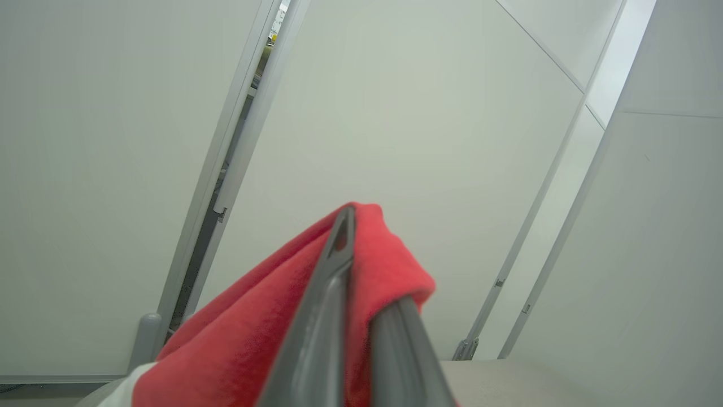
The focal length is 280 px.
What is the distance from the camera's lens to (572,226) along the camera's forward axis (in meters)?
1.03

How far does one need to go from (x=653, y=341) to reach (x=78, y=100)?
1449 mm

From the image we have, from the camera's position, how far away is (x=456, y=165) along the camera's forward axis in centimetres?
84.9

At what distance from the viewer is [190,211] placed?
54.8 centimetres

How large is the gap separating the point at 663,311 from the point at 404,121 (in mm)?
924

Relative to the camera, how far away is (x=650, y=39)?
3.016 feet

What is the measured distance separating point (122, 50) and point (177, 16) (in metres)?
0.10

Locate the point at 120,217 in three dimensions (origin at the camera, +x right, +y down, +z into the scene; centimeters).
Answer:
(-43.7, 3.1, 49.2)

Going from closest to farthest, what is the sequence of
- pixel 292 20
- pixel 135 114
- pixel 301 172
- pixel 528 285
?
pixel 135 114 → pixel 292 20 → pixel 301 172 → pixel 528 285

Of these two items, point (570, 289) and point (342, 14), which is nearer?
point (342, 14)

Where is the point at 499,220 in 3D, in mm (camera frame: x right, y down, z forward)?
(530, 76, 1041)

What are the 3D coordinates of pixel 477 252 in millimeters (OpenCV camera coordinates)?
(441, 196, 1034)

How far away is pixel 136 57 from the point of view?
1.445ft

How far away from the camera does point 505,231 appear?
1.08 m

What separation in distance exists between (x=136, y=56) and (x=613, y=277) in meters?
1.38

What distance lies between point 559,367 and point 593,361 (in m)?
0.11

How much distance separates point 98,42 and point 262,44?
0.841ft

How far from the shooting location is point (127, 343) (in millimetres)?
556

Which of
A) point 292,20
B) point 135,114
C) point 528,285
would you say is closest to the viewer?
point 135,114

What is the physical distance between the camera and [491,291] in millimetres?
1157

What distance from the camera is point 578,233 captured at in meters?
1.01

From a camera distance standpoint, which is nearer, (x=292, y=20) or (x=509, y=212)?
(x=292, y=20)

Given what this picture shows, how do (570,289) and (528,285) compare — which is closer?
(570,289)
